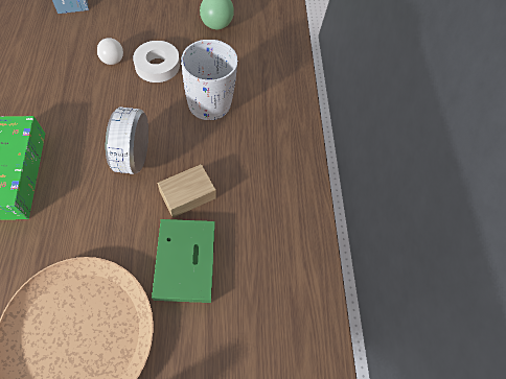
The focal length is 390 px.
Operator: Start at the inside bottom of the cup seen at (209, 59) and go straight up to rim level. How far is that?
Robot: Roughly 0.085 meters
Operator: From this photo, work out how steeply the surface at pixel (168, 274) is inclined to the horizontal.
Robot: Roughly 0°
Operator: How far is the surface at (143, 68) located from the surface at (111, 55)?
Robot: Roughly 0.053 meters
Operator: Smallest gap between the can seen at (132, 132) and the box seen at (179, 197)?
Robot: Roughly 0.031 meters
